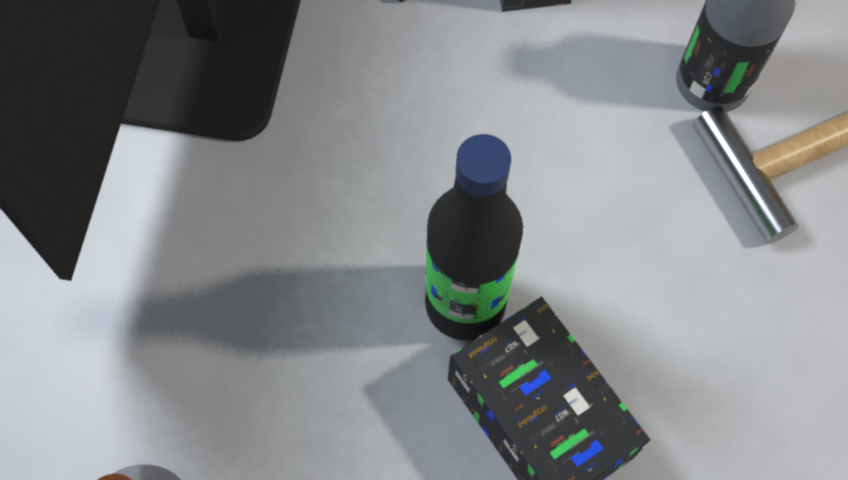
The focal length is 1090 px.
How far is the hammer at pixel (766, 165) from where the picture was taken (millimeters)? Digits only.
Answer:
824
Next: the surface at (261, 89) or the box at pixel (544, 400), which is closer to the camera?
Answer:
box at pixel (544, 400)
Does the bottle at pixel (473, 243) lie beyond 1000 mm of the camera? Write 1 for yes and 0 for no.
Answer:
0
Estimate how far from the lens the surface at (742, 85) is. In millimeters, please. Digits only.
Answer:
832
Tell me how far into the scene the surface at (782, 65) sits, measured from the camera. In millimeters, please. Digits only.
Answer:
887
